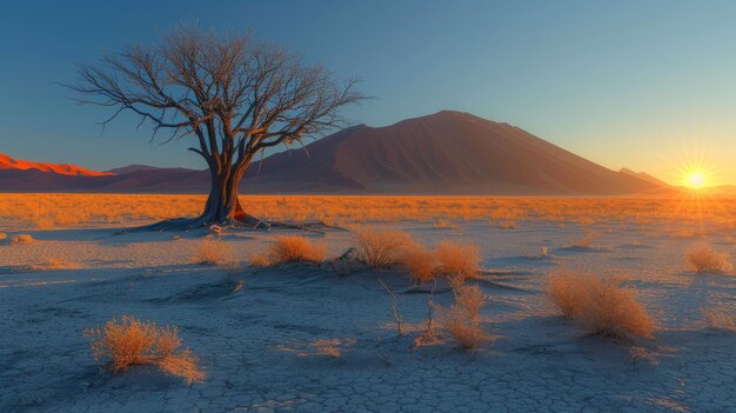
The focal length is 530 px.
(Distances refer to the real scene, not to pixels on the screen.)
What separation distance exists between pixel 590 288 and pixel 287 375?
404 cm

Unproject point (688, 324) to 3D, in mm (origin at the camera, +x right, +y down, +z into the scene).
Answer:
(4244, 1557, 6988)

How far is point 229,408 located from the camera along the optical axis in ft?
14.4

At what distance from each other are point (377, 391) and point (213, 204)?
56.4ft

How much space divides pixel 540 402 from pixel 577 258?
33.5 ft

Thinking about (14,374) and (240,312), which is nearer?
(14,374)

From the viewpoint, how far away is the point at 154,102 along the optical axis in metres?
19.1

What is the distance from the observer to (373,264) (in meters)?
10.0

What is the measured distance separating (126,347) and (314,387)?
187cm

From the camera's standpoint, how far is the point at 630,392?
4.69m

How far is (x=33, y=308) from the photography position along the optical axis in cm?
778

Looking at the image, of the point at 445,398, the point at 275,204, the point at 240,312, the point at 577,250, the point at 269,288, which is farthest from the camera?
the point at 275,204

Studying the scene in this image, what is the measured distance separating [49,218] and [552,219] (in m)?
26.8

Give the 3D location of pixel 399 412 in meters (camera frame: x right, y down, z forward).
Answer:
(0.26, 1.69, 4.32)

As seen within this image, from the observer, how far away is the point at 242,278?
10047mm

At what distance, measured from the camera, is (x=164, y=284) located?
9.72m

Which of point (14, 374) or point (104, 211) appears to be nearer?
point (14, 374)

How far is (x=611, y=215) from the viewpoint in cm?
3291

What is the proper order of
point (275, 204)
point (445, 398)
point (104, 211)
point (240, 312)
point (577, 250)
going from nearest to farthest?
1. point (445, 398)
2. point (240, 312)
3. point (577, 250)
4. point (104, 211)
5. point (275, 204)

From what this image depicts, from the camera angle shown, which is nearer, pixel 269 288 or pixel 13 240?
pixel 269 288

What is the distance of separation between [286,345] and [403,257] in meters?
4.08

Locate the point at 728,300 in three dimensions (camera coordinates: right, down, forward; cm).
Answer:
(583, 152, 853)

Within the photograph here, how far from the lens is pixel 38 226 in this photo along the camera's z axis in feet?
73.1
